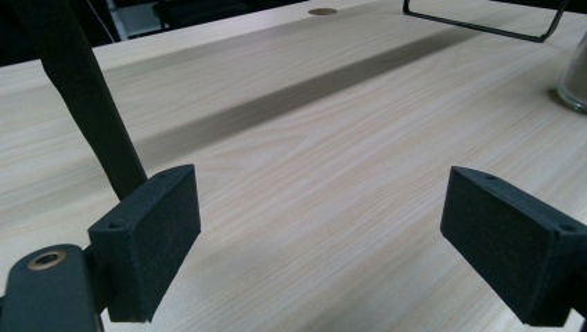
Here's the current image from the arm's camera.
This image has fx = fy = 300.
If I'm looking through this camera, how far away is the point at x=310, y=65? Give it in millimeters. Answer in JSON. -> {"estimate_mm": 381}
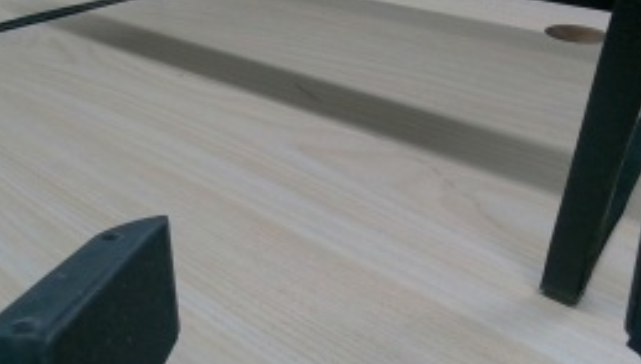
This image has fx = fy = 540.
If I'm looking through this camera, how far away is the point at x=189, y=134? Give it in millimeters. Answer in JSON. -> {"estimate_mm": 177}
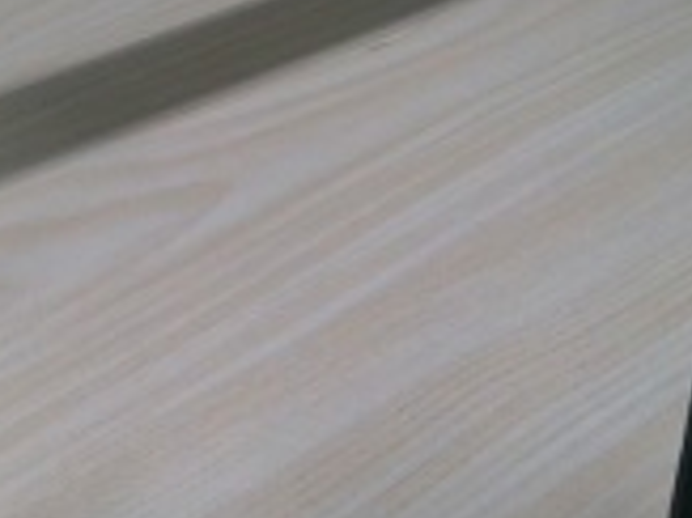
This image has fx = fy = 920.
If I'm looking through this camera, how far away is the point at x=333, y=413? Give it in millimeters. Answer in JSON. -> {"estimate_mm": 194}
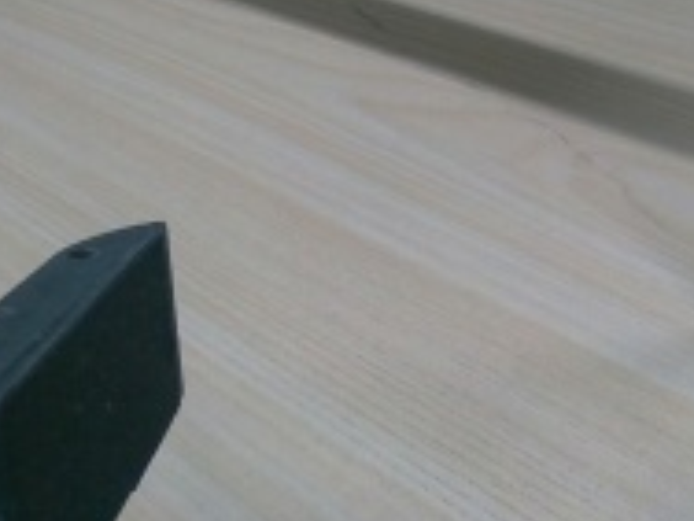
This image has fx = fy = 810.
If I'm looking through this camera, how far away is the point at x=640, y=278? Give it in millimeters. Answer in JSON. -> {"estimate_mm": 115}
